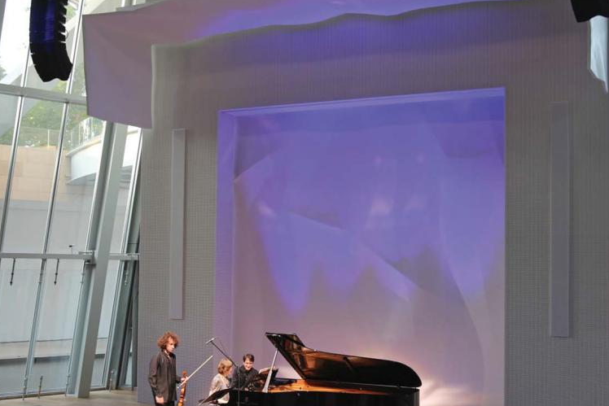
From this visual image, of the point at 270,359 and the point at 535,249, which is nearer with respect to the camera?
the point at 535,249

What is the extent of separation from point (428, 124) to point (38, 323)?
23.9 feet

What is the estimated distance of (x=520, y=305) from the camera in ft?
33.6

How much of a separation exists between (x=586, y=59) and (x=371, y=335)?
4785 millimetres

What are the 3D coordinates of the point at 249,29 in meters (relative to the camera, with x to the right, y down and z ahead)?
(-0.83, -2.63, 12.11)

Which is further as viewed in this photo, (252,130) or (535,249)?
(252,130)

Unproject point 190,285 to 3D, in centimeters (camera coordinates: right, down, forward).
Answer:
(-179, 131, 1240)

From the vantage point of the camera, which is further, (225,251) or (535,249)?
(225,251)

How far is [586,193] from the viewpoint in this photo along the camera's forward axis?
10045 mm

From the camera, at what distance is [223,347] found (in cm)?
1215

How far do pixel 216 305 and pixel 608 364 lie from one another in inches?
224

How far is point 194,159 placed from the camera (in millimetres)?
12602

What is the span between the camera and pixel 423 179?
11474 mm

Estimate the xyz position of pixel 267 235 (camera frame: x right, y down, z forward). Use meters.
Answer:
(-0.58, 0.51, 12.42)

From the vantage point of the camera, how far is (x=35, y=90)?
12.7 metres

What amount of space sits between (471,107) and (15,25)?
7.17 meters

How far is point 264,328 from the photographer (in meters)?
12.3

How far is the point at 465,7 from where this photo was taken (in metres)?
10.9

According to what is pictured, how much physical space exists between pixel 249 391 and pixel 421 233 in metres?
3.64

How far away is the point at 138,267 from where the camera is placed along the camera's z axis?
15.2 metres

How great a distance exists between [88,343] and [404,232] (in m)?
6.01
